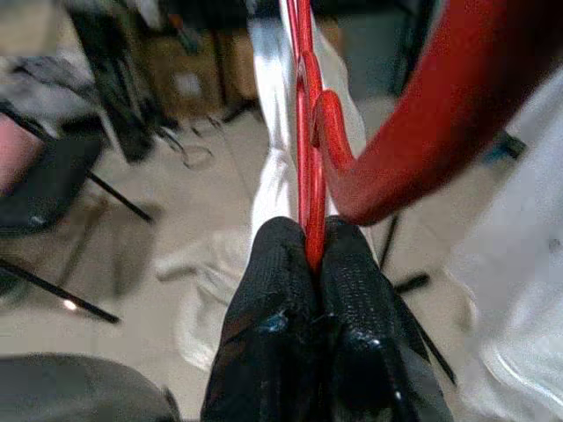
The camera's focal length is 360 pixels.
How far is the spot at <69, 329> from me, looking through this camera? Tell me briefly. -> Roughly 95.1cm.
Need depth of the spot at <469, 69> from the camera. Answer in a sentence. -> I'd say 4.9cm.
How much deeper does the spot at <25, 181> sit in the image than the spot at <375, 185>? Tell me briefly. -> Something like 80.2cm.
